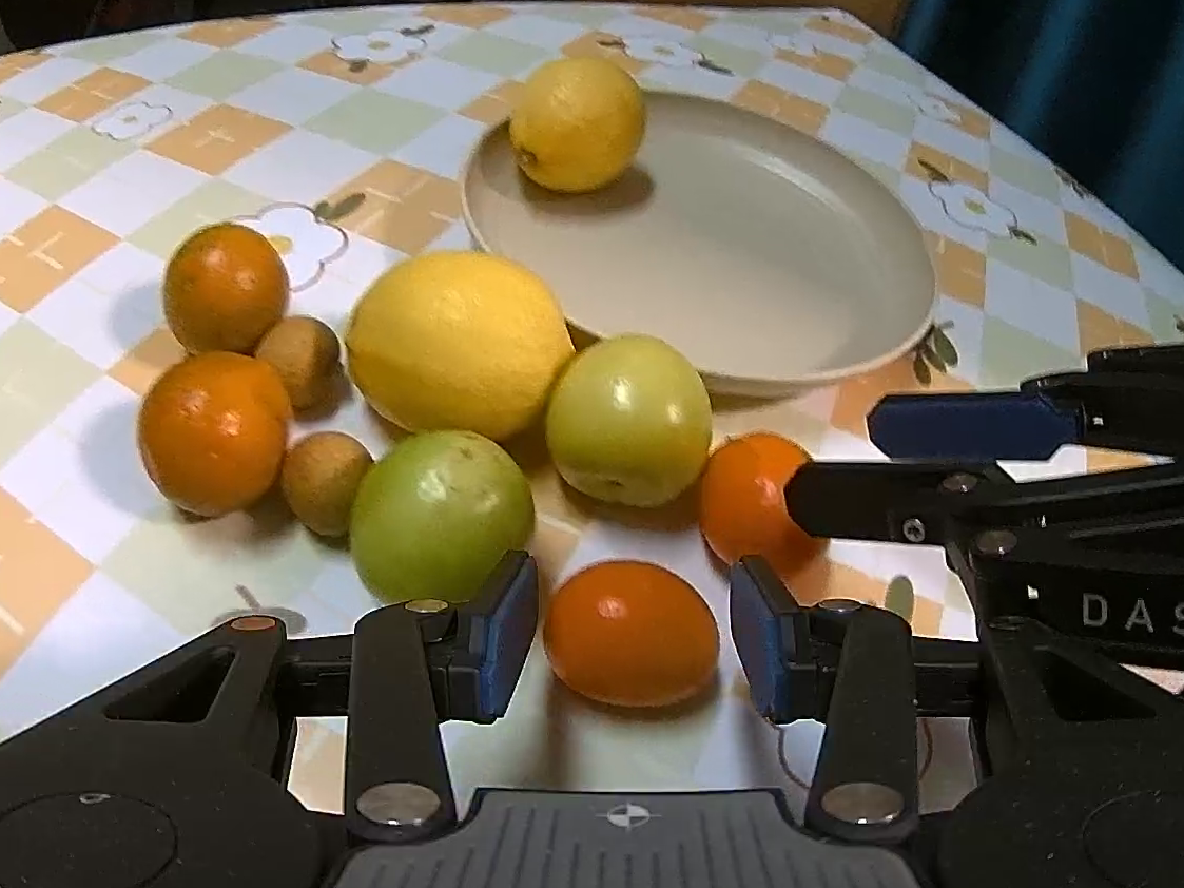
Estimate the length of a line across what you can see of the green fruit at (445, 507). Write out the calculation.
Real size ≈ 4.5 cm
Edge pixels: (367, 585), (503, 451)
Apparent size = √((503 − 367)² + (585 − 451)²) = 191 px
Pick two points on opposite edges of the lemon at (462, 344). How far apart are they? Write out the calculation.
Real size ≈ 6.3 cm
Edge pixels: (346, 331), (570, 356)
Apparent size = √((570 − 346)² + (356 − 331)²) = 225 px
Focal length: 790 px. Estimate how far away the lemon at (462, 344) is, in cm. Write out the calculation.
Depth = focal length × real size ÷ apparent size = 790 × 6.3 ÷ 225 = 22.1 cm
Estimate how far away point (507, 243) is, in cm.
29.8
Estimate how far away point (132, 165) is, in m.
0.299
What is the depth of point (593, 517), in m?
0.225
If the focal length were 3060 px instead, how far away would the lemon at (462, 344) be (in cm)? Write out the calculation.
Depth = focal length × real size ÷ apparent size = 3060 × 6.3 ÷ 225 = 85.7 cm
